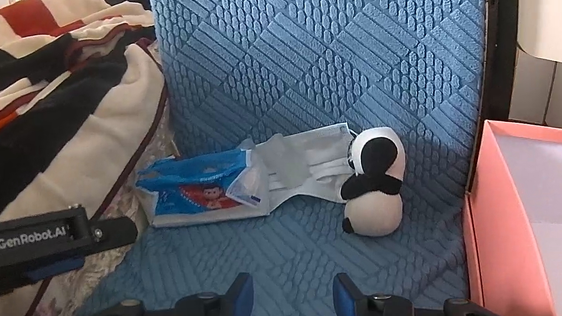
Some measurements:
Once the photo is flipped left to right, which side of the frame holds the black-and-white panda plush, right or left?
Left
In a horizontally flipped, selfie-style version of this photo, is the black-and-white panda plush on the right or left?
Left
